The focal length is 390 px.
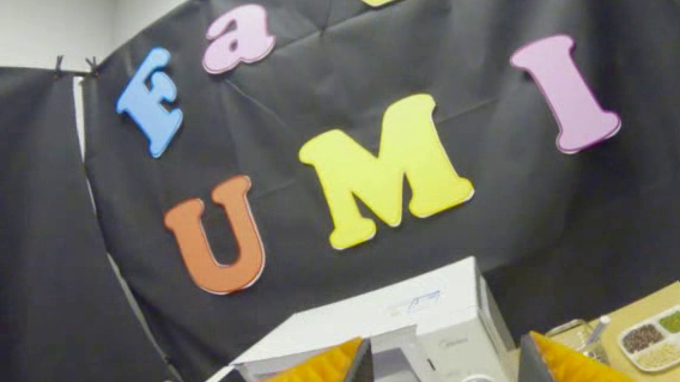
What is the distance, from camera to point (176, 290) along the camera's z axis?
946 mm

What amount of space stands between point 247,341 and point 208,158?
53.9cm

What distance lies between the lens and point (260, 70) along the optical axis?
992mm

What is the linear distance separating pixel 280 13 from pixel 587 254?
3.505ft

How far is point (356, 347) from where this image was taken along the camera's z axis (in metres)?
0.139

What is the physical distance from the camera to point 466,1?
2.659ft

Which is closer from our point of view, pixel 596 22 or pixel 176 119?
pixel 596 22

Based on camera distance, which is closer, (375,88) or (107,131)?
(375,88)

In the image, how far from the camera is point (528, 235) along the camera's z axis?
753mm

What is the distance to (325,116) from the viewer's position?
93.8 centimetres

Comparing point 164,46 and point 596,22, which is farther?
point 164,46

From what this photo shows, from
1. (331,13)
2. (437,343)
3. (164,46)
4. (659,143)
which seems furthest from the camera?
(164,46)

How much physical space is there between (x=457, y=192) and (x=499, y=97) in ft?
0.863

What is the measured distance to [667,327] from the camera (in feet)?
1.494

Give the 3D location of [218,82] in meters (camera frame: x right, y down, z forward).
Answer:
(-0.363, -0.344, 1.038)

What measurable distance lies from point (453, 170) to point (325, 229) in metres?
0.333

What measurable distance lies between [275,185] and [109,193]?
558 millimetres

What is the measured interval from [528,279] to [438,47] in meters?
0.654

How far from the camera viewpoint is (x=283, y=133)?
0.961 metres

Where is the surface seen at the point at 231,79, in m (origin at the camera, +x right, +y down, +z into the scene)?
(-0.318, -0.345, 1.023)

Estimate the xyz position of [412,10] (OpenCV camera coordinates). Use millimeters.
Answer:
(156, -509, 855)

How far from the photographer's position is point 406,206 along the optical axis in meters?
0.860

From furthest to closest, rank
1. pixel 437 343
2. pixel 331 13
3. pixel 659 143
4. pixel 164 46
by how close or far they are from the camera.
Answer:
pixel 164 46 > pixel 331 13 > pixel 659 143 > pixel 437 343
